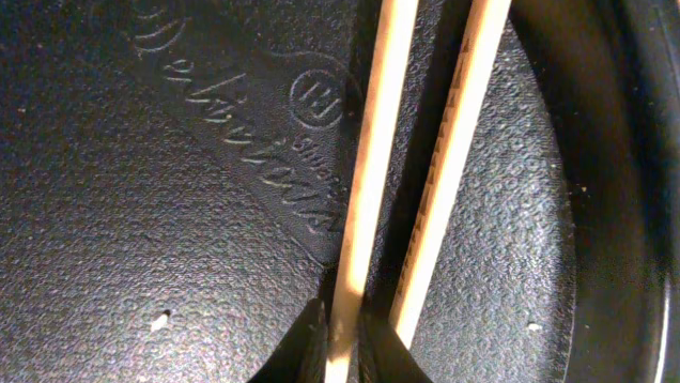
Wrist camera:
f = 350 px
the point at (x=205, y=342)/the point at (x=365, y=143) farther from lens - The point at (x=205, y=342)
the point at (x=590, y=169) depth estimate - 0.086 meters
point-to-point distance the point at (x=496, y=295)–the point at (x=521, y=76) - 0.058 meters
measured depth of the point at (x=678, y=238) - 0.088 meters
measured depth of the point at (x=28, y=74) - 0.085 meters
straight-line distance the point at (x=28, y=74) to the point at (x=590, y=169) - 0.142 meters
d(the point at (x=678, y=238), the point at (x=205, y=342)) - 0.132 meters
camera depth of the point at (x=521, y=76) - 0.081 meters
